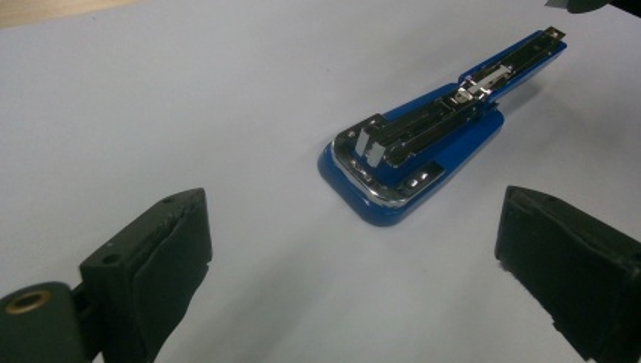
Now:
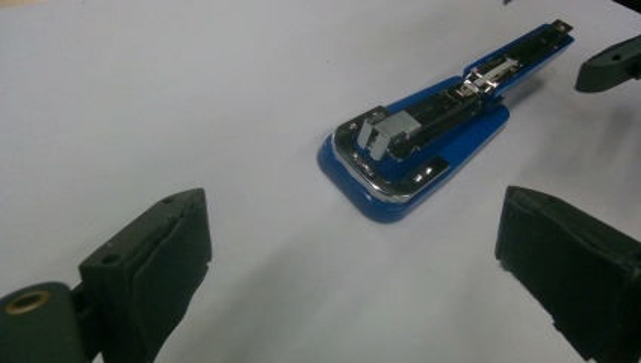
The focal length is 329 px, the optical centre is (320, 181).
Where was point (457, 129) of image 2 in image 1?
[452, 135]
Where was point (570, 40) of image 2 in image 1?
[563, 46]
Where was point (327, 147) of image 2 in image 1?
[327, 154]
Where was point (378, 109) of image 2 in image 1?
[376, 117]
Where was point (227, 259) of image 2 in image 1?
[233, 262]
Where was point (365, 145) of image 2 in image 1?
[362, 153]
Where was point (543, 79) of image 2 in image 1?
[540, 84]
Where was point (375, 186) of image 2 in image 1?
[373, 192]
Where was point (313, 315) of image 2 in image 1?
[315, 314]
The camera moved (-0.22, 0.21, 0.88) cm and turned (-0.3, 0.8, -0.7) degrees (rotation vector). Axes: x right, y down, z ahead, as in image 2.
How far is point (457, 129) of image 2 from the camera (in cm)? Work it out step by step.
In image 1: (452, 135)
Lens distortion: small
Without the rotation = (452, 135) rotated by (0.3, -0.8, 0.7) degrees = (447, 135)
Disparity in x = 447 - 457 = -10 px
Pixels from centre = 447 - 320 = 127 px
Depth = (focal length · move right - pixels from centre · move ahead) / disparity = (329 · (-0.22) - 127 · 0.88) / (-10) = (-72.38 - 111.76) / (-10) = -184.14 / (-10) = 18.4 cm
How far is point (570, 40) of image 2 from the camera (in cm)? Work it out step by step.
In image 1: (563, 46)
Lens distortion: small
Without the rotation = (563, 46) rotated by (0.3, -0.8, 0.7) degrees = (558, 48)
Disparity in x = 558 - 570 = -12 px
Pixels from centre = 558 - 320 = 238 px
Depth = (focal length · move right - pixels from centre · move ahead) / disparity = (329 · (-0.22) - 238 · 0.88) / (-12) = (-72.38 - 209.44) / (-12) = -281.82 / (-12) = 23.5 cm
